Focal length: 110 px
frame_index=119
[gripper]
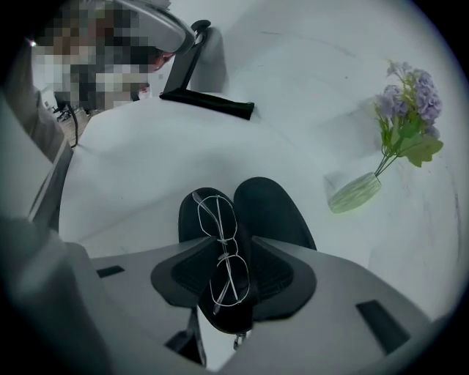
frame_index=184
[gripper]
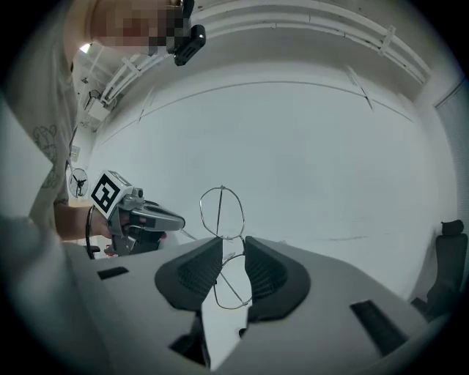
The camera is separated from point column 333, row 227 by 436 mm.
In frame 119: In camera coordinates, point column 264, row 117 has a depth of 348 mm.
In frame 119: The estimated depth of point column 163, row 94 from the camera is 281 mm.
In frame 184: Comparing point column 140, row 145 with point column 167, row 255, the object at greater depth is point column 140, row 145.
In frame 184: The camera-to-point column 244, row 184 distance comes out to 588 mm.
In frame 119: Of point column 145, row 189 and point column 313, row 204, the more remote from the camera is point column 313, row 204.
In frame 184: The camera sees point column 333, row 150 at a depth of 484 mm.
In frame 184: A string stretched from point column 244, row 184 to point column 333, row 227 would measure 523 mm.
